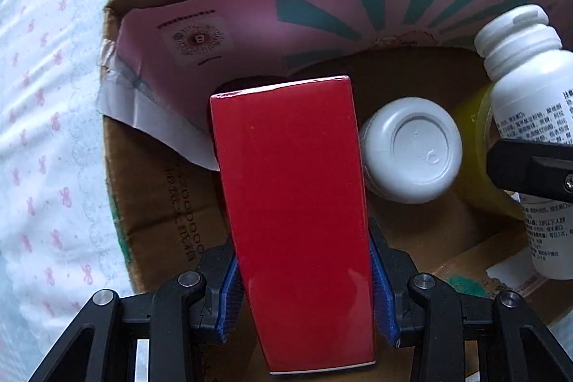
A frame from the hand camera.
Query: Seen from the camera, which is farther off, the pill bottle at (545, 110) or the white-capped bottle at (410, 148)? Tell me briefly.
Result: Looks like the white-capped bottle.
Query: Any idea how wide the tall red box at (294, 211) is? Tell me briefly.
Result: 41 millimetres wide.
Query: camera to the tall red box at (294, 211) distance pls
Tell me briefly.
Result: Roughly 84 millimetres.
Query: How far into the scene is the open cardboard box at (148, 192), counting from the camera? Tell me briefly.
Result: 97 millimetres from the camera.
